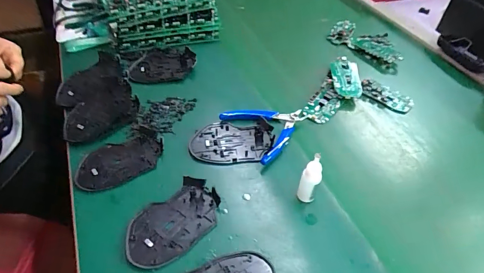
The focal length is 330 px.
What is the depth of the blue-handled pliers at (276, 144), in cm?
48.6
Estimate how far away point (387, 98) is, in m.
0.549
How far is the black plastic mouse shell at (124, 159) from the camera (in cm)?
43.8
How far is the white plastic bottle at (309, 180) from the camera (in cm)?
37.9
